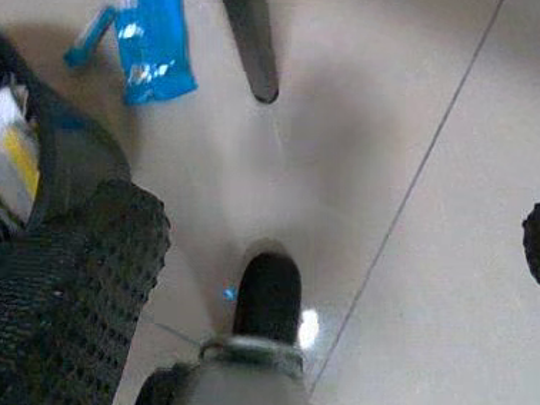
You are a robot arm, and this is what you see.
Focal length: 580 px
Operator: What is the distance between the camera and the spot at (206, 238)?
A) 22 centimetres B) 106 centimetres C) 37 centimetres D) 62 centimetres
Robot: D)
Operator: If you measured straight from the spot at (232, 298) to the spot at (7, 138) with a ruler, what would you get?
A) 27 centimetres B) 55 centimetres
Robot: A)
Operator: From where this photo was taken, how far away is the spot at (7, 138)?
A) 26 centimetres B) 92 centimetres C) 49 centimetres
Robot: C)
